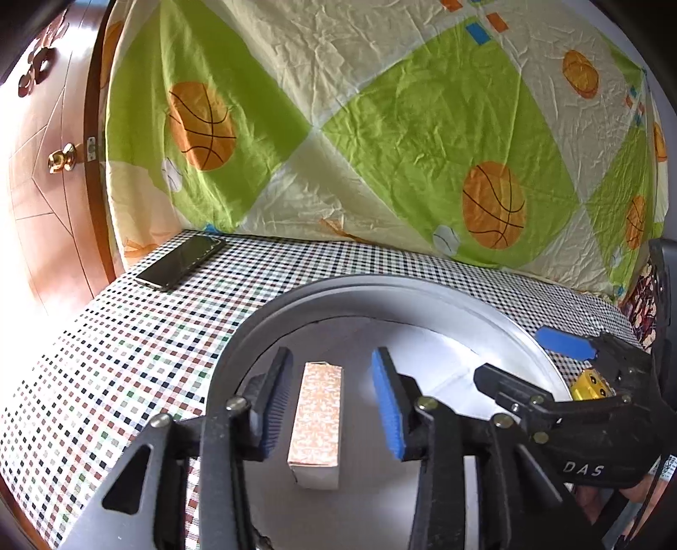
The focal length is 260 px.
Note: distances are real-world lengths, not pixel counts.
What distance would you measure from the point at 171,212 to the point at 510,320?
0.56m

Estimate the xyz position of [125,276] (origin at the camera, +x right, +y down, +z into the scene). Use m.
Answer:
(-0.314, -0.020, 0.304)

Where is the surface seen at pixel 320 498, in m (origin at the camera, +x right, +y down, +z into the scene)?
(-0.006, 0.133, 0.125)

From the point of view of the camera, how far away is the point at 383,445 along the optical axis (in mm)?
163

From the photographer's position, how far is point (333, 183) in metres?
0.39

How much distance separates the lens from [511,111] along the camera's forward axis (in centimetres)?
26.8

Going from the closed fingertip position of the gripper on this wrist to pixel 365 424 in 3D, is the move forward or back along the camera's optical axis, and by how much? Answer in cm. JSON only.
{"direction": "forward", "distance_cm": 4.7}

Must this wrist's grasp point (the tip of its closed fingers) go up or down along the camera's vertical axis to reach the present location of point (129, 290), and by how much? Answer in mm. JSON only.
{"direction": "up", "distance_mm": 33}

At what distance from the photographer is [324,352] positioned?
0.24m

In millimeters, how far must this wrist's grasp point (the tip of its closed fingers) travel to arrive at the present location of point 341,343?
121

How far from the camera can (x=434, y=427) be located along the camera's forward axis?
0.07m

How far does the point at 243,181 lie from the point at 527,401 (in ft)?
1.45

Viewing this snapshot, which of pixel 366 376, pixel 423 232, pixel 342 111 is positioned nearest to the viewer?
pixel 366 376

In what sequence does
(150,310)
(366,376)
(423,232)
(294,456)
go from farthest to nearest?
(423,232), (150,310), (366,376), (294,456)

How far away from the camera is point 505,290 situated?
393 mm

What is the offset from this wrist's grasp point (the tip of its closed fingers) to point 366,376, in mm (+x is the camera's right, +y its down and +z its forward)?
(32, 42, 89)

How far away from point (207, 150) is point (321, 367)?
379 mm

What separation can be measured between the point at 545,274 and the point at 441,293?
0.41 m

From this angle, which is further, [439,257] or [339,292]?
[439,257]

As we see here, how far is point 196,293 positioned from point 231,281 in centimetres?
5.0

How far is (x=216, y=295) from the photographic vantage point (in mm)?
297

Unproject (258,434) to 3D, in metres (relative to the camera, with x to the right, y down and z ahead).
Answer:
(-0.022, 0.045, 0.069)

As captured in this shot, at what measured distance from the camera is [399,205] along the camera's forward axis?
40.5cm

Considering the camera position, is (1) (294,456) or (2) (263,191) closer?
(1) (294,456)

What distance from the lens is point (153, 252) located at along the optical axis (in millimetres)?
372

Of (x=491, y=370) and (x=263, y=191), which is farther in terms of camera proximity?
(x=263, y=191)

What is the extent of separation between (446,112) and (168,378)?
0.48m
